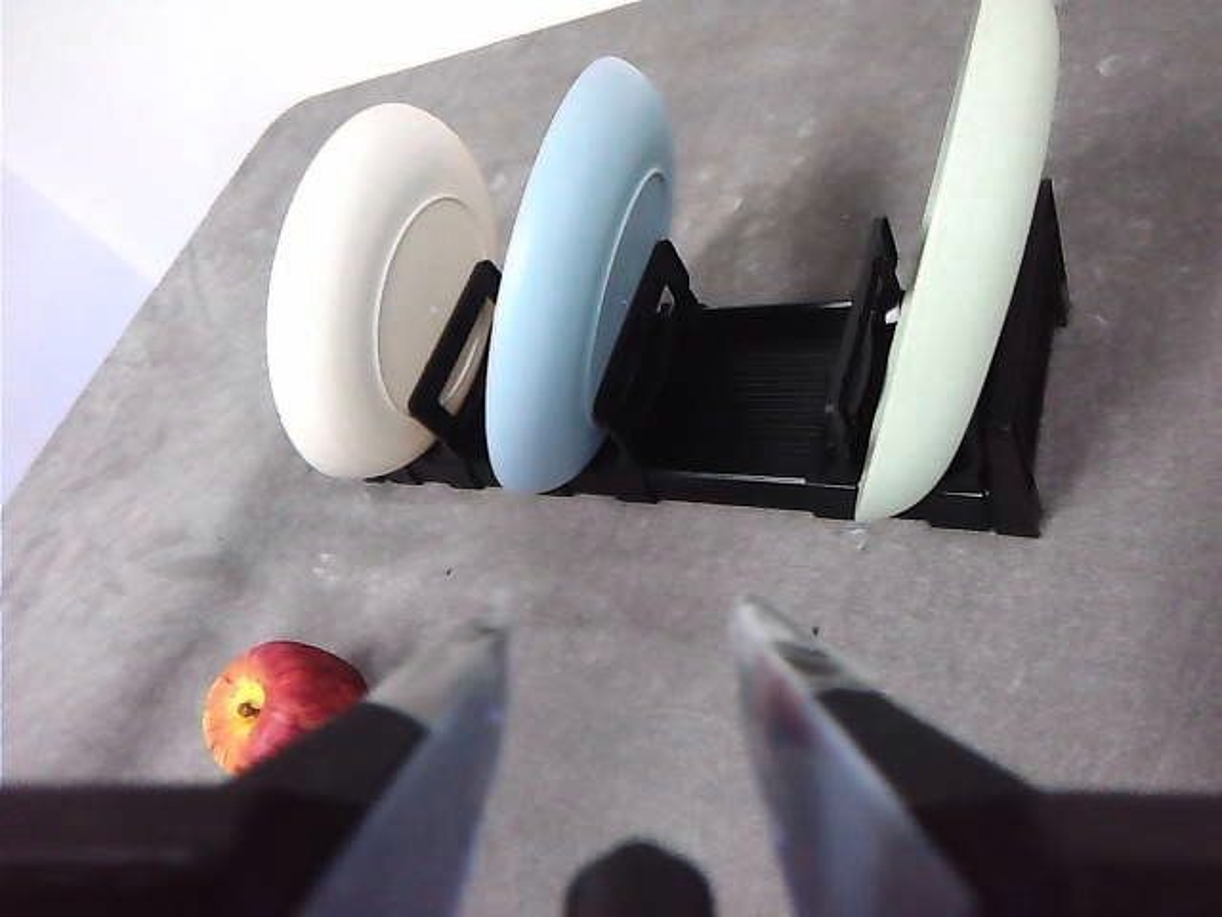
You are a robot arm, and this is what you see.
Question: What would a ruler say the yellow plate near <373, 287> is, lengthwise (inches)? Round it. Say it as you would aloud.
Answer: seven inches

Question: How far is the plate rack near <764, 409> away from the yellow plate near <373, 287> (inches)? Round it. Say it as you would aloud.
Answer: eight inches

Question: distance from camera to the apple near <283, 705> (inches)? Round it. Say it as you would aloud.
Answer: sixteen inches

